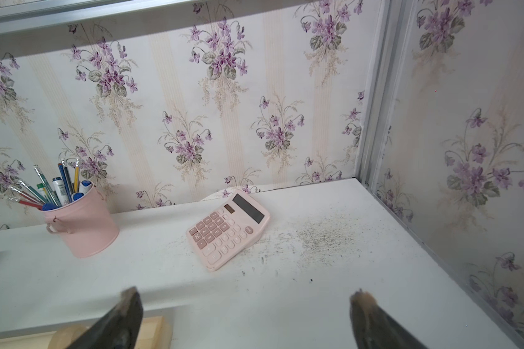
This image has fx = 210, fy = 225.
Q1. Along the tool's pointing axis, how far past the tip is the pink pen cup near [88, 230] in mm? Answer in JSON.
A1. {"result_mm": 259}

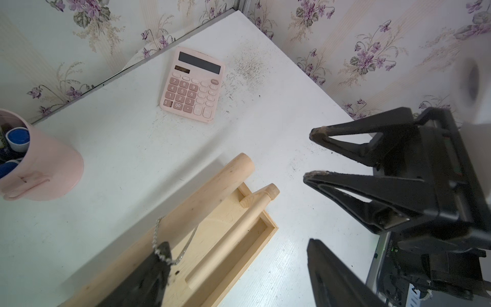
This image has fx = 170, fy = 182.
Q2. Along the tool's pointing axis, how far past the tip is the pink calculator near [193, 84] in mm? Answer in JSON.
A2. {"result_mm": 357}

